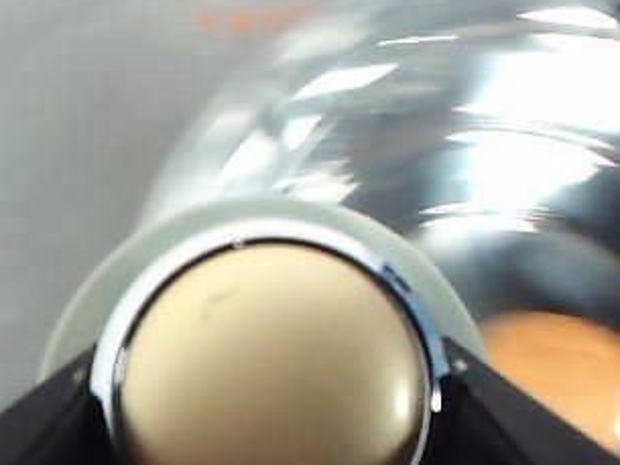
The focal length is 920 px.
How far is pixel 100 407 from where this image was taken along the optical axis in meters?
0.114

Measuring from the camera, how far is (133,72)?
386 mm

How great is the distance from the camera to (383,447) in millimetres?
108

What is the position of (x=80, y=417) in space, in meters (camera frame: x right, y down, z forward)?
(-0.027, 0.022, 0.108)

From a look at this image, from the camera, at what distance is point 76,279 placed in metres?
0.397

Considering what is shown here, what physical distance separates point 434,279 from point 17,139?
1.071 feet

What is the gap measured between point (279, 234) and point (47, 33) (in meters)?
0.346

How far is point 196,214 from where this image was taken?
0.123 m

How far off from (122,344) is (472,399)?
0.139 feet

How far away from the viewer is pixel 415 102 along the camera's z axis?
21.0cm

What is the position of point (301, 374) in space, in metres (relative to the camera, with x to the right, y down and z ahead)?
(-0.001, 0.017, 0.109)

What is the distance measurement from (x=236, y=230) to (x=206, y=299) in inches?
0.40

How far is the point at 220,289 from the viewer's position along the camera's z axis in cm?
11.2

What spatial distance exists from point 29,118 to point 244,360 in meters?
0.339

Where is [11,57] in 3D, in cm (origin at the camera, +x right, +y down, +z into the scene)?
(-14.1, -8.2, 42.7)

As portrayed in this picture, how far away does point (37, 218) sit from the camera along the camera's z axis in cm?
40.6

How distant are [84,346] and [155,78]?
25.7cm

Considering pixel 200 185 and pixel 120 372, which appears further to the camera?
pixel 200 185

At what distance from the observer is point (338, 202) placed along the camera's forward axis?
0.211 meters
